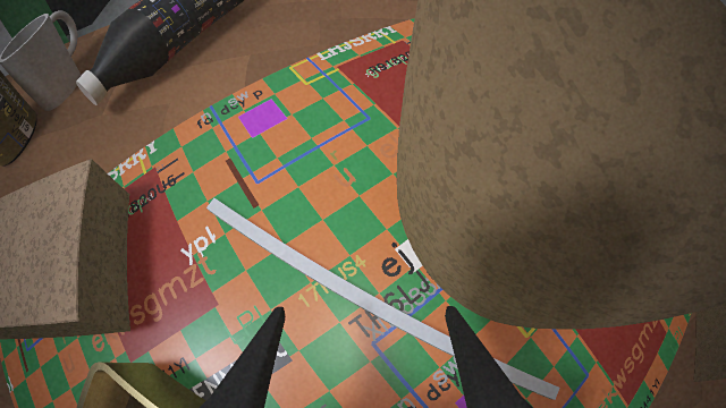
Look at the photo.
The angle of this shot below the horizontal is 65°.
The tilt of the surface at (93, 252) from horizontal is 90°.
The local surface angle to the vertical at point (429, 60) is 2°.
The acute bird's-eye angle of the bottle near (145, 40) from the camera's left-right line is 63°.
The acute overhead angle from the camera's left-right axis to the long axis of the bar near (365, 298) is 30°.
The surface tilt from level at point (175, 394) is 90°.
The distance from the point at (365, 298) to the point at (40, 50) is 0.365 m.
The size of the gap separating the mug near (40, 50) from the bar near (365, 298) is 0.254 m.
